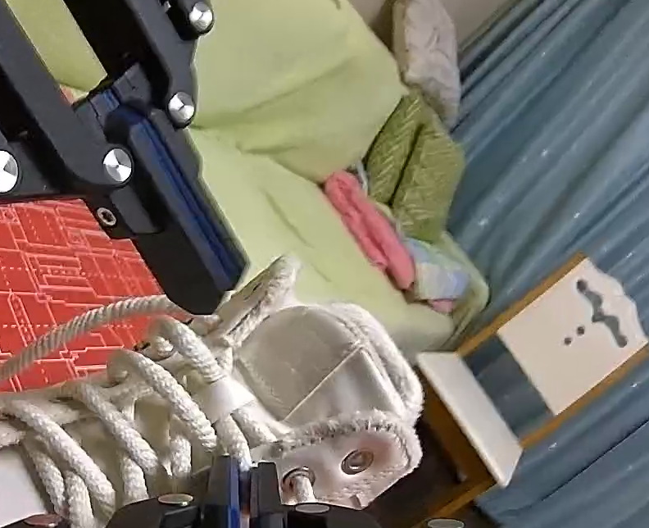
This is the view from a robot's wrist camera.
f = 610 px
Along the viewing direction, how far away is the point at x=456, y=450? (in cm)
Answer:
152.7cm
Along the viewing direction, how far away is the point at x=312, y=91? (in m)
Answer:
1.632m
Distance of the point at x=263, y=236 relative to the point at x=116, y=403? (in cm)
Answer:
120.2cm
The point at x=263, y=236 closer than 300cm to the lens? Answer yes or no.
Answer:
yes
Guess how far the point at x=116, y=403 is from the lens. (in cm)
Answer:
14.4cm
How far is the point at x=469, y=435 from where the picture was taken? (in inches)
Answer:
57.8in
